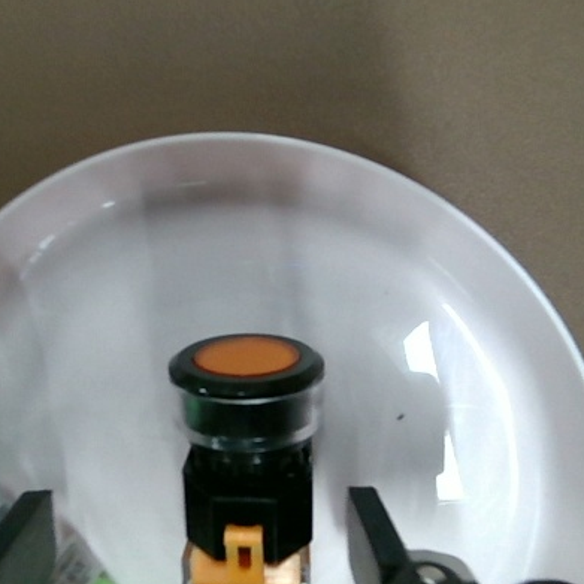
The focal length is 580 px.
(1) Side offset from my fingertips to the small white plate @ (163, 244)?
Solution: left: 0.9cm
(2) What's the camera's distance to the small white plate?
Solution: approx. 15.0cm
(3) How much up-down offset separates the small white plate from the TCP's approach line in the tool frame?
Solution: up: 7.4cm
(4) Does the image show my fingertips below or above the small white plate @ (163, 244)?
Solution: below
